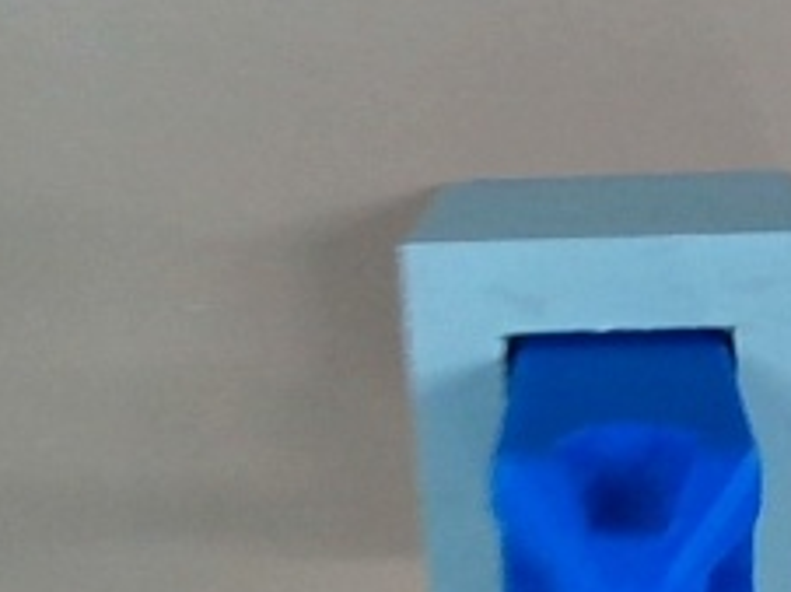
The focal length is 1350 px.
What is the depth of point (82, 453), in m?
0.377
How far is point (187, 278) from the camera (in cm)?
36.4
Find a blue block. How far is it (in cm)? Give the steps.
Location: (628, 471)
Edge pixels: (495, 515), (758, 510)
Size in pixels = √((758 − 495)² + (515 − 510)²) = 263 px
Actual size ≈ 4.4 cm
Depth = focal length × actual size / size in pixels = 1350 × 4.4 / 263 = 22.6 cm
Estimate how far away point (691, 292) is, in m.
0.285
